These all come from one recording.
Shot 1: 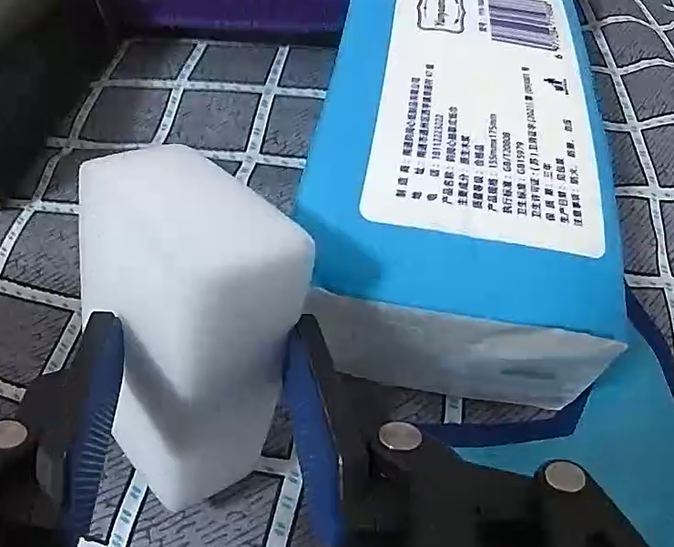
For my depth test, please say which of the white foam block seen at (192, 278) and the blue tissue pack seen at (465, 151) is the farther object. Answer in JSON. {"result": "blue tissue pack"}
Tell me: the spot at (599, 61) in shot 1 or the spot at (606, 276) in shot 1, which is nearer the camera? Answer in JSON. {"result": "spot at (606, 276) in shot 1"}
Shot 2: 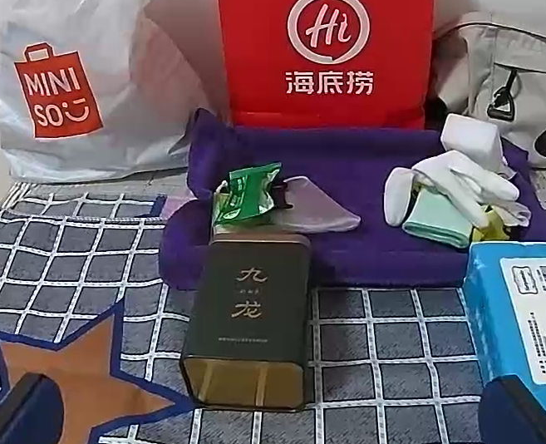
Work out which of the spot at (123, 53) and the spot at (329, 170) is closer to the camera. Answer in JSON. {"result": "spot at (123, 53)"}
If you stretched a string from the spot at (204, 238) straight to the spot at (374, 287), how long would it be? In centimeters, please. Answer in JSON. {"result_cm": 15.1}
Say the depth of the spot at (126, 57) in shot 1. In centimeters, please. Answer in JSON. {"result_cm": 25.2}
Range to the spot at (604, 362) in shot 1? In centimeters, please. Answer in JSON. {"result_cm": 13.1}
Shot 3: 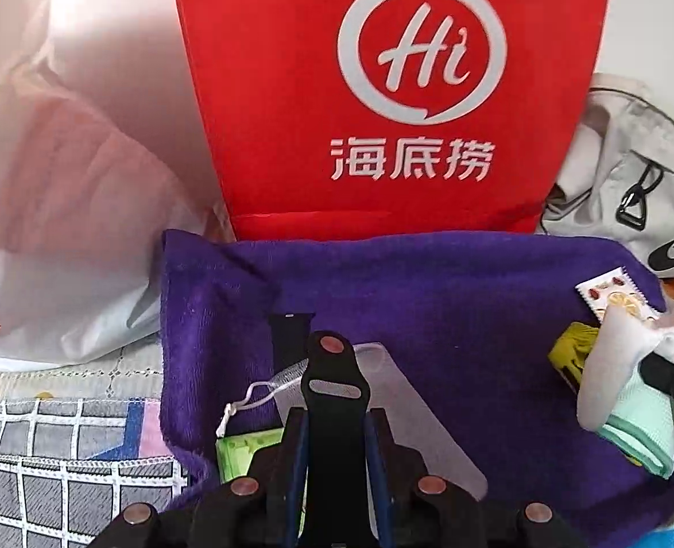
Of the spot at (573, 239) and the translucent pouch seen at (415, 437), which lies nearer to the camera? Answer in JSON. {"result": "translucent pouch seen at (415, 437)"}
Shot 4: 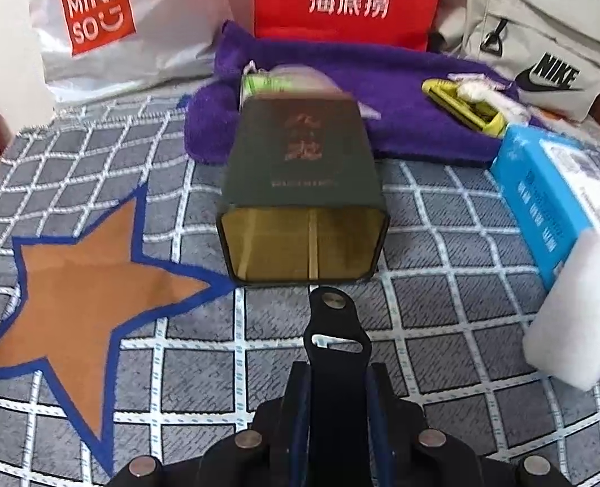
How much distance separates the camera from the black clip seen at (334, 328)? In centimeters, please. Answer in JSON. {"result_cm": 12.8}
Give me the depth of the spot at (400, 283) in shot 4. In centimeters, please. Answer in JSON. {"result_cm": 19.8}
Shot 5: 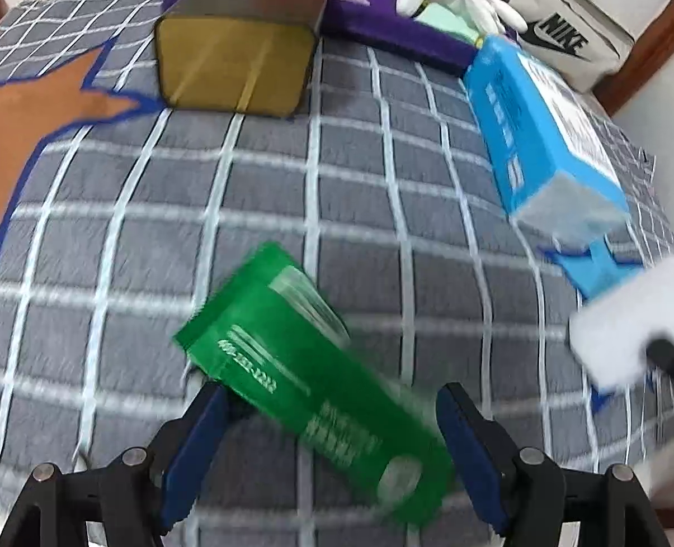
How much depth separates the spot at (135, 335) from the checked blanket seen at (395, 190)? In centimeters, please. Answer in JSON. {"result_cm": 6.2}
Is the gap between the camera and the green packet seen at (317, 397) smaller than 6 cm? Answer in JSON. {"result": false}
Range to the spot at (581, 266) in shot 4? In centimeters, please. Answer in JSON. {"result_cm": 13.0}
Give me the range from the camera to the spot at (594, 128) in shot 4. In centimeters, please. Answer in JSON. {"result_cm": 43.8}
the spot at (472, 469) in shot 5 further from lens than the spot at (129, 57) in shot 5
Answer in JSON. {"result": false}
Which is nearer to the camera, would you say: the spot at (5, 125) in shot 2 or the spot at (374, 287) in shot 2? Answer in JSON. {"result": "spot at (374, 287) in shot 2"}
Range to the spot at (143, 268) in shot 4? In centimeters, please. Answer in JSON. {"result_cm": 20.0}
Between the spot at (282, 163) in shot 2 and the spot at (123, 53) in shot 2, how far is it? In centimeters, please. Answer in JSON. {"result_cm": 21.8}
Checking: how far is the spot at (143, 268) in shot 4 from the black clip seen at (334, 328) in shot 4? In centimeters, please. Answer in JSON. {"result_cm": 13.3}
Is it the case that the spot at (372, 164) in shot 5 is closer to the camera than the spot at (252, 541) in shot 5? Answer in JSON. {"result": false}
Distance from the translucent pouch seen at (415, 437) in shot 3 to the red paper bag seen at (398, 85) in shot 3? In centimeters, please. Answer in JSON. {"result_cm": 17.4}
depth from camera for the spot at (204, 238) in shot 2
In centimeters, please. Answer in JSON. {"result_cm": 43.6}
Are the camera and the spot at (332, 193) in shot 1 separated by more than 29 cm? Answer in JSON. {"result": false}
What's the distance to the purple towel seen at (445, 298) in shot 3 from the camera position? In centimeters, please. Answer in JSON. {"result_cm": 23.0}
